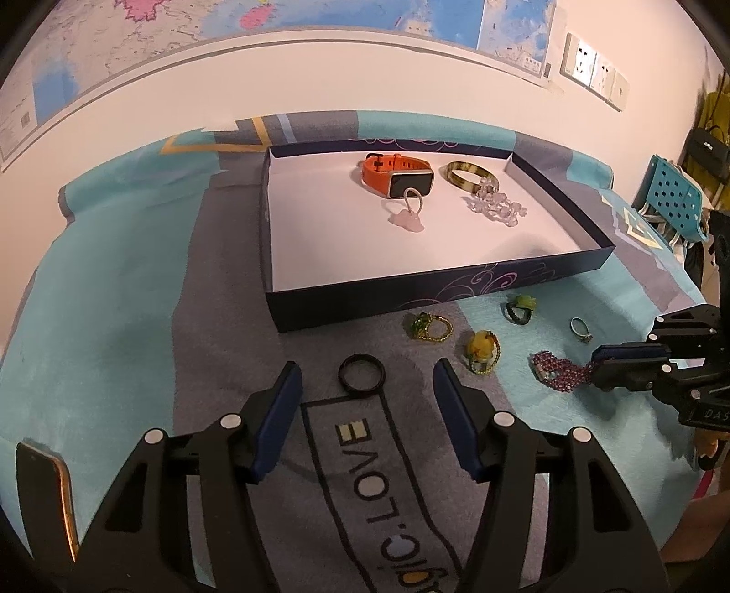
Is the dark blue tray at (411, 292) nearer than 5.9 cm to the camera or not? no
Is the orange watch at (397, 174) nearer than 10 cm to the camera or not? no
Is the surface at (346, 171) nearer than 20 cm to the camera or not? no
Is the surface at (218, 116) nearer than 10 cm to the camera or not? no
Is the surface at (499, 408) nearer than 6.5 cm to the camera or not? no
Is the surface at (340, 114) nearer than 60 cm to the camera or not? yes
